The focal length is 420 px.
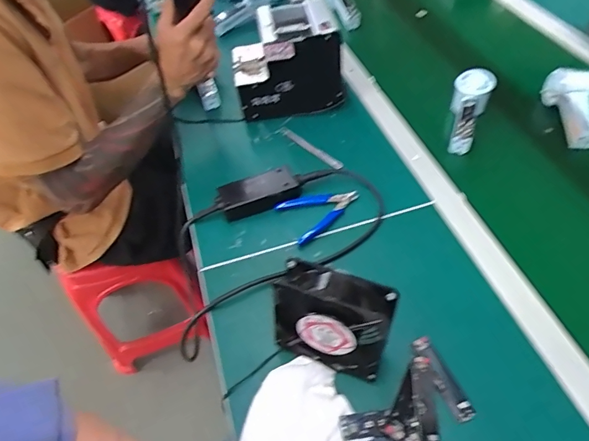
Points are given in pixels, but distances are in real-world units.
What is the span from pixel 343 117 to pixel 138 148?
0.364 meters

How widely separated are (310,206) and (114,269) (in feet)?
1.925

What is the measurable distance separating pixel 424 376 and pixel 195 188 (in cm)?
48.9

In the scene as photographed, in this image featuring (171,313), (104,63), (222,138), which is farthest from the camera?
(171,313)

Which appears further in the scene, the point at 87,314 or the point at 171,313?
the point at 171,313

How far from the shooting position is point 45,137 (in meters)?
0.579

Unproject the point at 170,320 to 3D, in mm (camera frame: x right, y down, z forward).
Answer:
(-422, 341, 1437)

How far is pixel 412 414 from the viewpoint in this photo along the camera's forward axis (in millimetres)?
435

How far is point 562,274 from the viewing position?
72.3cm

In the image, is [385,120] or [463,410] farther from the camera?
[385,120]

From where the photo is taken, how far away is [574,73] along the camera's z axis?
72.3 centimetres

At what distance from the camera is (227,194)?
0.629 m

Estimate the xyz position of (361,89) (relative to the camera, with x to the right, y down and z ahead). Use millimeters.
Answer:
(131, -259, 834)

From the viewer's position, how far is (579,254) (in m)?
0.716

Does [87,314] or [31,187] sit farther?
[87,314]

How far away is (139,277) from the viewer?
3.343ft

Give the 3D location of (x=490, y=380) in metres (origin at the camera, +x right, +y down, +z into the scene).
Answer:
(0.230, 0.189, 0.498)

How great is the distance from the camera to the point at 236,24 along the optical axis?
3.324 ft

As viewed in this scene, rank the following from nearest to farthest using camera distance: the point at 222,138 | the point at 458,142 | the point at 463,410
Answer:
the point at 463,410
the point at 458,142
the point at 222,138

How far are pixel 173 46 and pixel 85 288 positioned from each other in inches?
25.78

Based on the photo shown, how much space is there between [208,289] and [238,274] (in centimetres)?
5.0

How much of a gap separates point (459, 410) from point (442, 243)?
0.215 meters

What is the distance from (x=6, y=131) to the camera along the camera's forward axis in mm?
548
